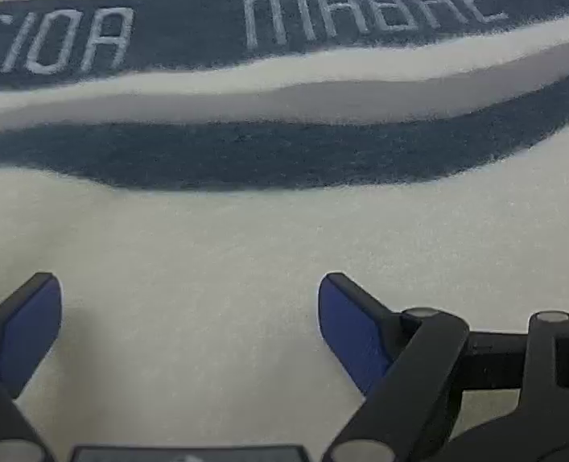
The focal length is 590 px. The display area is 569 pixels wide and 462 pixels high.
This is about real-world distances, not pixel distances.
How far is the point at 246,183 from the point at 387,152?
5.0 cm

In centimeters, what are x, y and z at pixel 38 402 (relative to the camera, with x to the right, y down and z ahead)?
(-6.2, 4.7, 14.3)

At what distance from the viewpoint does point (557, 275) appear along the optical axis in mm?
157

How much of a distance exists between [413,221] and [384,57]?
96mm

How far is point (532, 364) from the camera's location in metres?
0.080

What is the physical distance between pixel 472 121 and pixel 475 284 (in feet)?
0.232

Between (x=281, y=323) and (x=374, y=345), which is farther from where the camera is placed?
(x=281, y=323)

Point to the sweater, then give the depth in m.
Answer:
(181, 159), 0.205 m

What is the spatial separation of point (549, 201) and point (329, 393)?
0.293 ft

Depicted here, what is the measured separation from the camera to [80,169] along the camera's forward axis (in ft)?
0.644

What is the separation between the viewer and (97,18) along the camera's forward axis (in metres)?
0.292

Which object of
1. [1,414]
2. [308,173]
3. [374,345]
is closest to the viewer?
[1,414]

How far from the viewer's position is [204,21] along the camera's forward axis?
0.939ft

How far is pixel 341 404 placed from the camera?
0.480 ft

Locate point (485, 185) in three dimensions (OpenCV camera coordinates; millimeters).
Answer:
(65, -13, 186)

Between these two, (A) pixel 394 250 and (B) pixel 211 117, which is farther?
(B) pixel 211 117

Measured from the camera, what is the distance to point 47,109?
23.1cm

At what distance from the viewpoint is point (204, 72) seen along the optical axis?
0.822 feet
